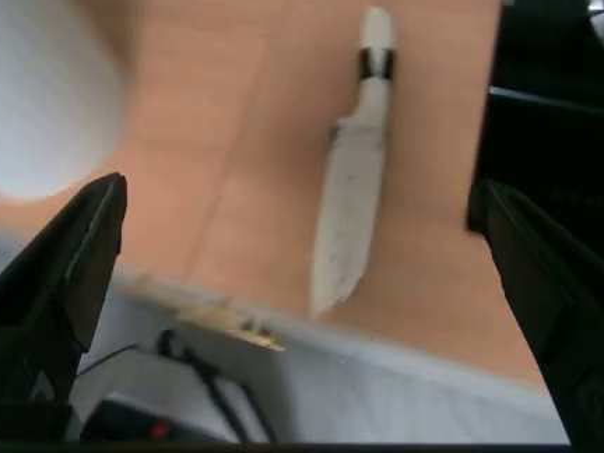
Estimate depth: the knife at pixel (355,168). Give it in mm. Leave out the unit.
Answer: 351
Width of the knife at pixel (355,168) please. Give it in mm. Leave out the unit.
Answer: 43
